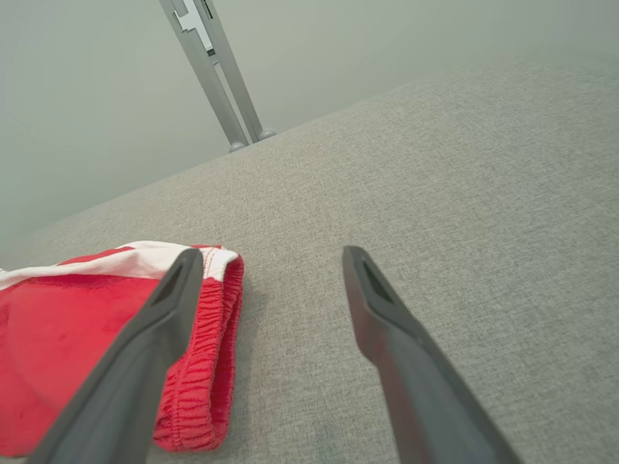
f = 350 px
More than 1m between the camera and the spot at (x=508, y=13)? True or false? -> False
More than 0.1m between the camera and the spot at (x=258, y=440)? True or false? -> True
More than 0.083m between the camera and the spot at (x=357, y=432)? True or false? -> True
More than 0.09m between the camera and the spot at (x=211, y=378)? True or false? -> True
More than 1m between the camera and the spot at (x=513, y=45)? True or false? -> False
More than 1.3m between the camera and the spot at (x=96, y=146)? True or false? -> False
